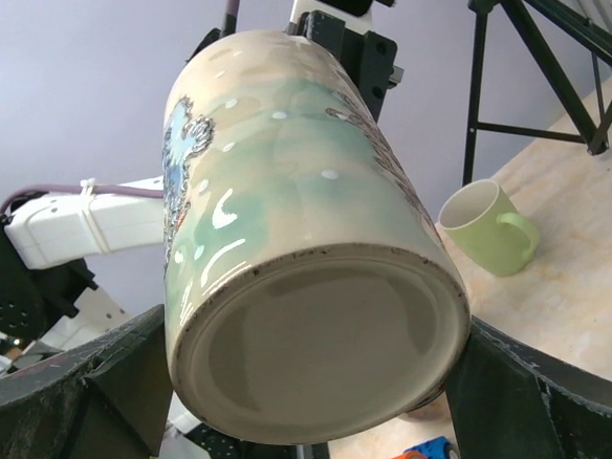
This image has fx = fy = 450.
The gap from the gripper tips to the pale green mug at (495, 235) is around 42 cm.
